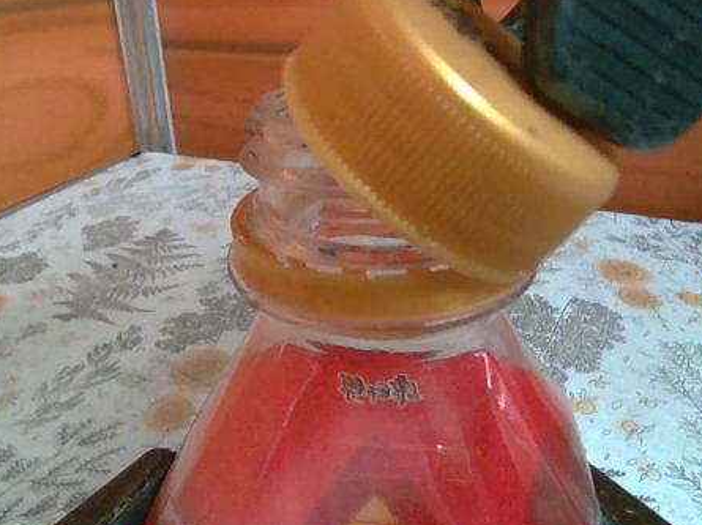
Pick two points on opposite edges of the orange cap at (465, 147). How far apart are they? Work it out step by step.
Actual span ≈ 3.0 cm
Edge pixels: (328, 10), (560, 242)
Span in pixels = √((560 − 328)² + (242 − 10)²) = 328 px
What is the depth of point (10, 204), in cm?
65.9
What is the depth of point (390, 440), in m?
0.069
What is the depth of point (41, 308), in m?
0.441
